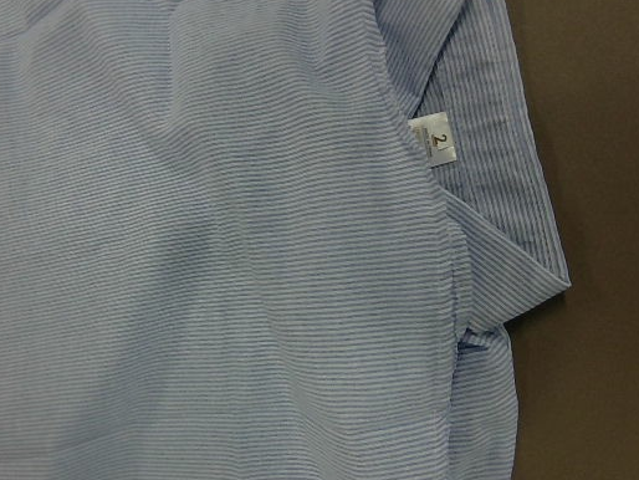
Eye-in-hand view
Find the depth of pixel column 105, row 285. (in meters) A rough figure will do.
That's 0.34 meters.

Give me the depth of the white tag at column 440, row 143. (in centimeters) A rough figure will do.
That's 29 centimeters.

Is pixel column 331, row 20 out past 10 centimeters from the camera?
Yes

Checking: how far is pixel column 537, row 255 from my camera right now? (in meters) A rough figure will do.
0.27 meters.

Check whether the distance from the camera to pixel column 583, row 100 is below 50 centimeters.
Yes

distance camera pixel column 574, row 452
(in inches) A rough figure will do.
It's 11 inches away.

